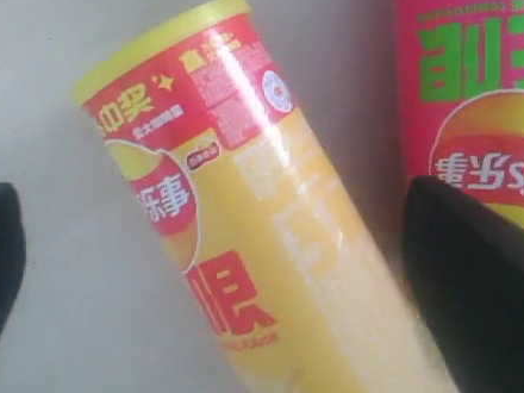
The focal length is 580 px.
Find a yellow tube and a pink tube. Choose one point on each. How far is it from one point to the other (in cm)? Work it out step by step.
Yellow tube: at (241, 210), depth ≈ 16.8 cm
Pink tube: at (491, 30), depth ≈ 18.3 cm
Offset across the image ≈ 9.5 cm
Depth offset = 18.3 - 16.8 = 1.5 cm
Distance = √(offset across the image² + depth offset²) = √(9.5² + 1.5²) = 9.6 cm
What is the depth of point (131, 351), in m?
0.231
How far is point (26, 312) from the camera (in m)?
0.230
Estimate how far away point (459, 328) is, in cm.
9.4
